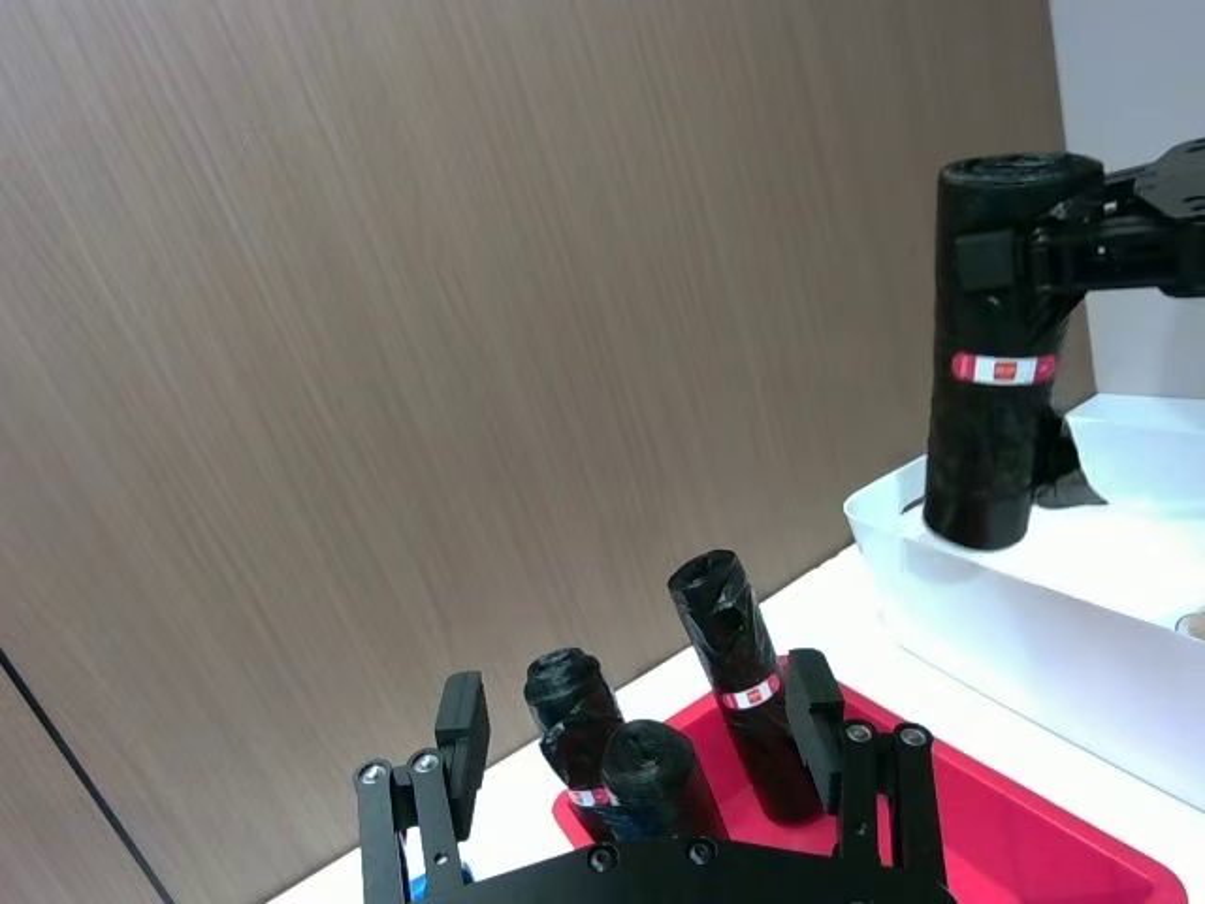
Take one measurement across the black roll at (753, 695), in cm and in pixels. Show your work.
Actual size ≈ 16.1 cm
Edges: (697, 559), (805, 818)
Size in pixels = √((805 − 697)² + (818 − 559)²) = 281 px
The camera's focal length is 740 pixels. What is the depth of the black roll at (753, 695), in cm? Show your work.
Depth = focal length × actual size / size in pixels = 740 × 16.1 / 281 = 42.4 cm
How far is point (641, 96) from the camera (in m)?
0.560
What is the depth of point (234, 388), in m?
0.472
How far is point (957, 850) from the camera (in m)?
0.376
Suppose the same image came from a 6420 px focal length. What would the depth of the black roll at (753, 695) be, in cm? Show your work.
Depth = focal length × actual size / size in pixels = 6420 × 16.1 / 281 = 367.8 cm
